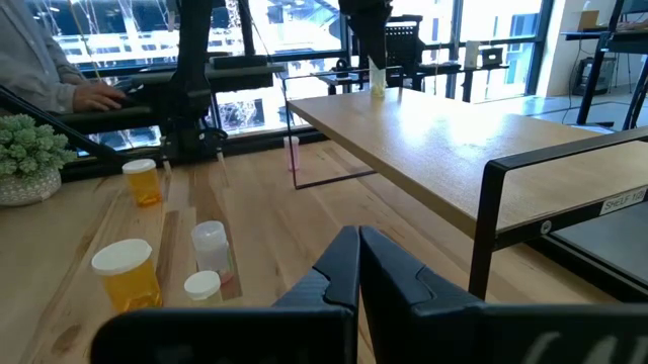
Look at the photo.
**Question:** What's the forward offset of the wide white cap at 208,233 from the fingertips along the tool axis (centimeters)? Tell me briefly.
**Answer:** Looks like 19.0 cm.

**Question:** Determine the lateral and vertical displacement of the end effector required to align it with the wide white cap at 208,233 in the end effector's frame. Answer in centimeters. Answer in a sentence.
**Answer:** Move the gripper 13.3 cm to the left and 10.5 cm down.

